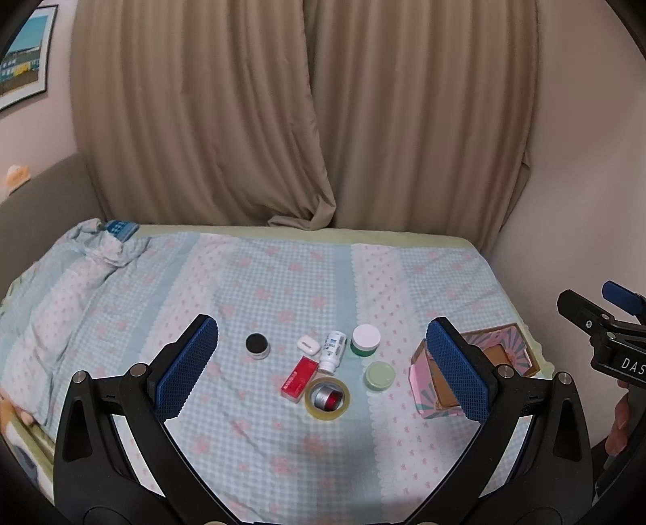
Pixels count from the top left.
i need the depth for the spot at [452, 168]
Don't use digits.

eighty-nine centimetres

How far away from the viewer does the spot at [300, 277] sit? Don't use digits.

seventy-six centimetres

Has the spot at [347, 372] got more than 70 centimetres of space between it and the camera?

no

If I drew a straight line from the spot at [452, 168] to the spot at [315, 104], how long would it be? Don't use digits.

sixty centimetres

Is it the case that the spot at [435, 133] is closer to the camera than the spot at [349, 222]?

yes

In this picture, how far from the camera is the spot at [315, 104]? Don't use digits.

seventy-five centimetres

